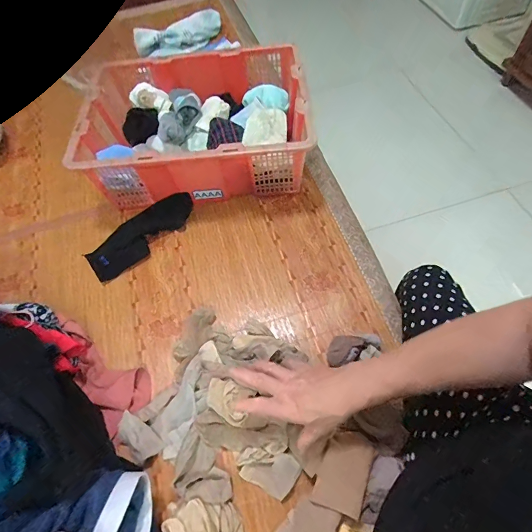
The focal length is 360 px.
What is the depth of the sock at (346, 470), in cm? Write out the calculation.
Opposite edges: (353, 432), (333, 510)
Real span ≈ 10.7 cm
Span in the image = √((353 − 333)² + (510 − 432)²) = 81 px
Distance from the camera = focal length × real span ÷ span in the image = 360 × 10.7 ÷ 81 = 47.6 cm
